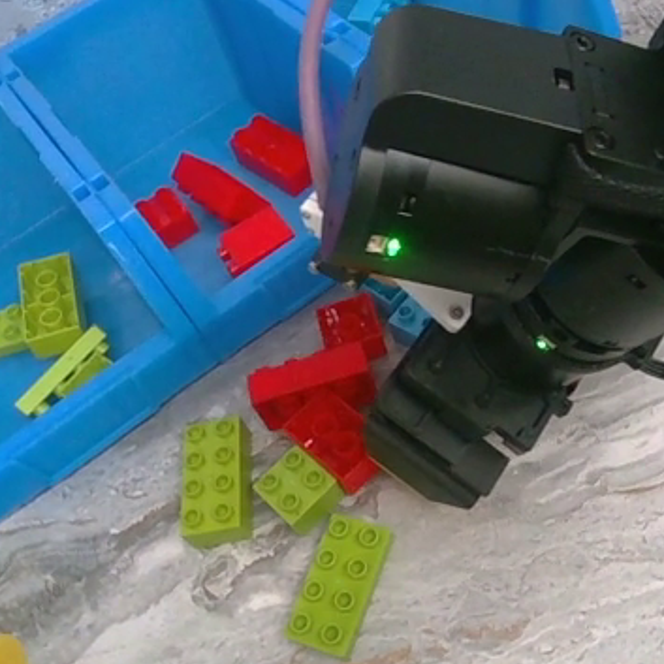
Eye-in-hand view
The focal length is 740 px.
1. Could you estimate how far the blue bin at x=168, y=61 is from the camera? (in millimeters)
The camera is 513 mm from the blue bin at x=168, y=61.
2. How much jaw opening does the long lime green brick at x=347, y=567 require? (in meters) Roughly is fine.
Approximately 0.03 m.
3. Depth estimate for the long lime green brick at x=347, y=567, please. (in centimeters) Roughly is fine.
35 cm or so.
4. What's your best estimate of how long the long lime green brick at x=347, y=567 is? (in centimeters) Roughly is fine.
around 6 cm
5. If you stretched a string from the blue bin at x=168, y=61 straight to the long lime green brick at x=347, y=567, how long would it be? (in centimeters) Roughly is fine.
Around 38 cm.
